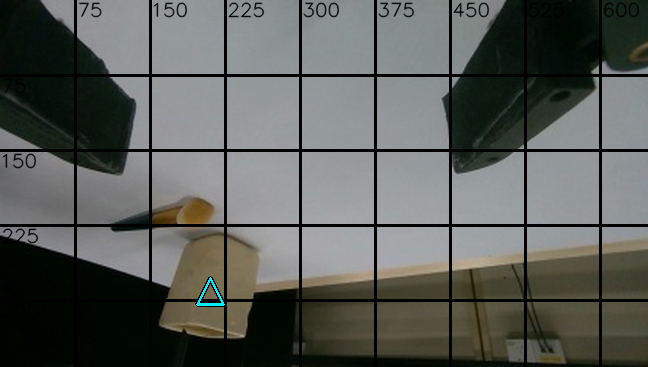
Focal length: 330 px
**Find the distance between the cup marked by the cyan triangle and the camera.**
37.2 centimeters

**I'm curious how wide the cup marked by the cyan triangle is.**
9.8 centimeters

